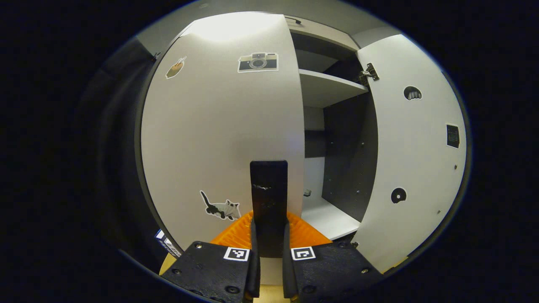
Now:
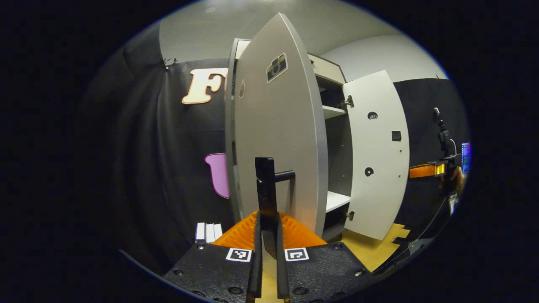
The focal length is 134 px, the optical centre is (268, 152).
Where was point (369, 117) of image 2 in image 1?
[408, 95]
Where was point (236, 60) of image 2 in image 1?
[180, 38]
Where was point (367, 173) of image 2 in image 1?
[395, 198]
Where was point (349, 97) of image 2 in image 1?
[369, 65]
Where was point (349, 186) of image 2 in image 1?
[363, 208]
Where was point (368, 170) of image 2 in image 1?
[398, 193]
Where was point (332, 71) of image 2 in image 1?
[337, 35]
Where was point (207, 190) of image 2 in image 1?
hidden
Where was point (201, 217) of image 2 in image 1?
hidden
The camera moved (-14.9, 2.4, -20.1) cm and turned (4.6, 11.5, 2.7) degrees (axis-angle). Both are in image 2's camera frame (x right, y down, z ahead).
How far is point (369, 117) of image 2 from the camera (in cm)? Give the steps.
Match in image 1: (408, 95)
Lens distortion: too large to triangulate
Depth ≈ 39.7 cm
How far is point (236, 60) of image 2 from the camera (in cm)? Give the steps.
Match in image 1: (180, 38)
Lens distortion: too large to triangulate
Depth ≈ 31.7 cm
